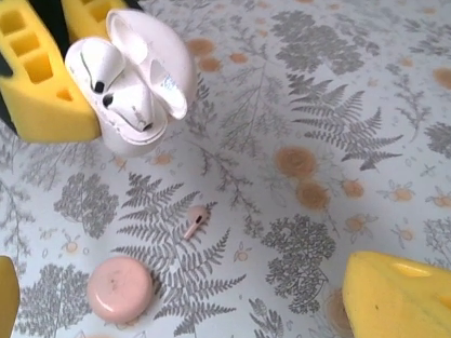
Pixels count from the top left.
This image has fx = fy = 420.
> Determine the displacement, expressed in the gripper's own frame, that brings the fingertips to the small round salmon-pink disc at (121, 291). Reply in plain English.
The TCP reaches the small round salmon-pink disc at (121, 291) after a tool-frame translation of 4.0 centimetres to the left, 17.8 centimetres down and 15.7 centimetres forward.
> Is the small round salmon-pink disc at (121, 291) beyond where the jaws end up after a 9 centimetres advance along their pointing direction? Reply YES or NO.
YES
